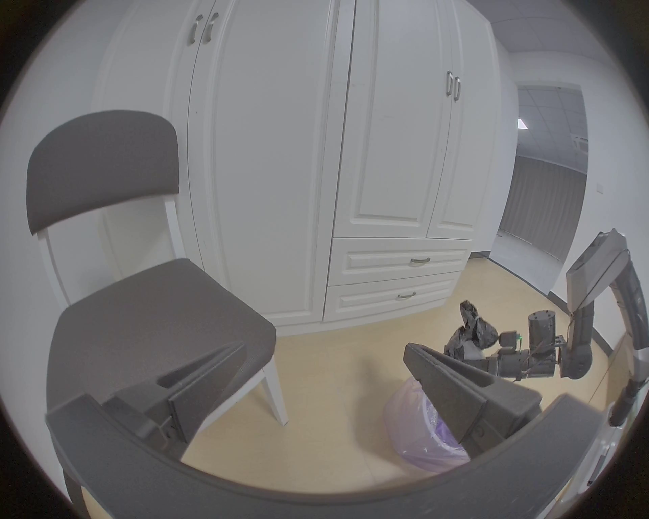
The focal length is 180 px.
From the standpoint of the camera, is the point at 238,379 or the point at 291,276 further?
the point at 291,276

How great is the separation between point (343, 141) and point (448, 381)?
1.682 ft

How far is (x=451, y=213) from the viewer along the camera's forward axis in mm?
623

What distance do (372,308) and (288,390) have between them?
47.3 cm

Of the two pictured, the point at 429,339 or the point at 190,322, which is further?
the point at 429,339

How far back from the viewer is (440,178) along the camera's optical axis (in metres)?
0.535

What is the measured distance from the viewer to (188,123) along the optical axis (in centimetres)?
28.8

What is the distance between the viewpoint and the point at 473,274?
137.8cm

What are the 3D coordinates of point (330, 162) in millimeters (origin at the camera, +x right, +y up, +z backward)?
(16, 262, -430)

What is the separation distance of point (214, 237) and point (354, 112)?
0.516 metres

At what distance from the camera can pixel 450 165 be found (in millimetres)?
519

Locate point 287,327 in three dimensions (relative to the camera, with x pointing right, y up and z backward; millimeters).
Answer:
(-151, -277, -683)

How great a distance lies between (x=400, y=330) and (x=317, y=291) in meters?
0.484

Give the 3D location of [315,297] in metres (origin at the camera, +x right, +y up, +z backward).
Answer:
(-0.030, -0.135, -0.633)

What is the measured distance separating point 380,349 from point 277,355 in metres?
0.431

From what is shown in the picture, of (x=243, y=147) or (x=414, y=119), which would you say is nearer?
(x=243, y=147)

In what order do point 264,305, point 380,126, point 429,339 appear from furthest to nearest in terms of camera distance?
point 429,339 → point 264,305 → point 380,126

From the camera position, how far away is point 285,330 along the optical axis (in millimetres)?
689

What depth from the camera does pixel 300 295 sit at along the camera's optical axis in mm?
613

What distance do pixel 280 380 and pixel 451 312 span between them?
1013 mm

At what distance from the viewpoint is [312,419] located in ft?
1.380

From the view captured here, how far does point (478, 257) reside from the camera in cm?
179.2

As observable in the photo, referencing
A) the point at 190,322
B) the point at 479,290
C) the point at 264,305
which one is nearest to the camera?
the point at 190,322
